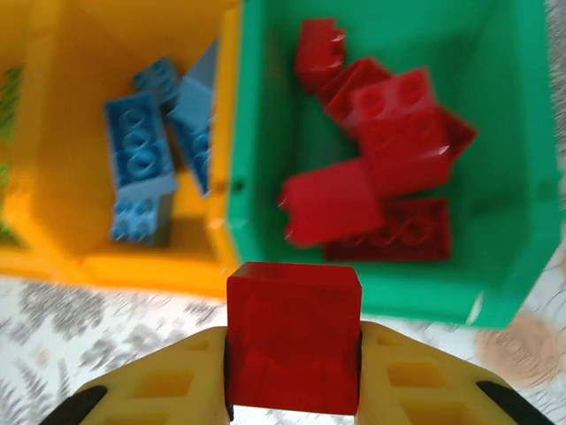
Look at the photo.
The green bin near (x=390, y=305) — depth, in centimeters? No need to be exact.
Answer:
Roughly 16cm.
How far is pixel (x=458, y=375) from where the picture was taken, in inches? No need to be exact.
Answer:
Roughly 3in.
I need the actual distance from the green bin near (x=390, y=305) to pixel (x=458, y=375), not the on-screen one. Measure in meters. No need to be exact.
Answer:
The distance is about 0.10m.
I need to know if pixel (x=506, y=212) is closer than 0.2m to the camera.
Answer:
yep
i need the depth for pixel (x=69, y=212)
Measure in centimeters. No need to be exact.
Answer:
Maybe 20cm.
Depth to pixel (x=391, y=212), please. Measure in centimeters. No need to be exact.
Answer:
18cm or so.
